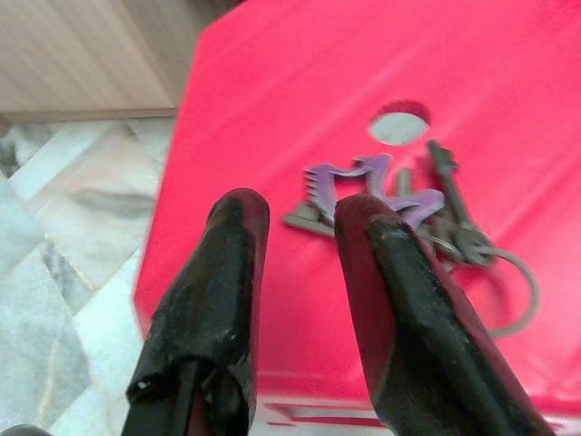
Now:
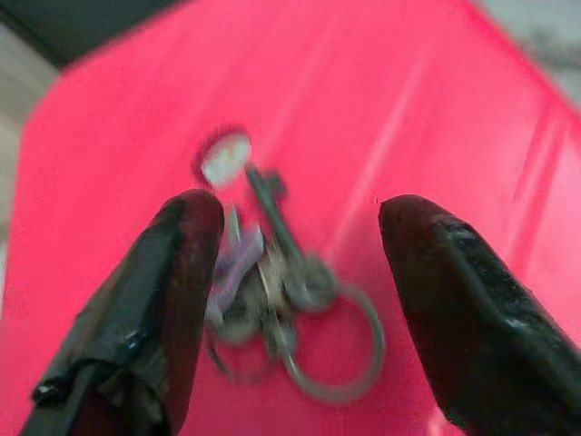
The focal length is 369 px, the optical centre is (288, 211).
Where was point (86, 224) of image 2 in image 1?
[274, 134]
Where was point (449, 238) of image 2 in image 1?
on the gripper
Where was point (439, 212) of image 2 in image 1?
on the gripper
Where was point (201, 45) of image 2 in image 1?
[408, 17]
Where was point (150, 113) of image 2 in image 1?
[348, 59]
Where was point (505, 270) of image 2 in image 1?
on the gripper
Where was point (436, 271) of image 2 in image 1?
on the gripper
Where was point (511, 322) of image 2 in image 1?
on the gripper
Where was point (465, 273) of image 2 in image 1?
on the gripper
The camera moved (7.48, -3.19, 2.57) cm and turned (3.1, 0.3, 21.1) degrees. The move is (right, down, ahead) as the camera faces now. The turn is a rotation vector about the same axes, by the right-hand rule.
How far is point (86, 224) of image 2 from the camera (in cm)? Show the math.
Same point in image 1: (274, 134)
Lens distortion: small
Corrected for the turn = (274, 134) rotated by (-3.1, -0.3, -21.1) degrees = (249, 165)
Shift in x = 249 - 86 = 163 px
Pixels from centre = 249 - 288 = -39 px
Depth = (focal length * move right - pixels from centre * move ahead) / shift = (369 * 7.48 - (-39) * 2.57) / 163 = (2760.12 - (-100.23)) / 163 = 2860.35 / 163 = 17.5 cm
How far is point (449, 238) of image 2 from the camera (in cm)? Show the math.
Same point in image 1: it moves with the camera, so can't triangulate
Depth by eye ~ 7.0 cm
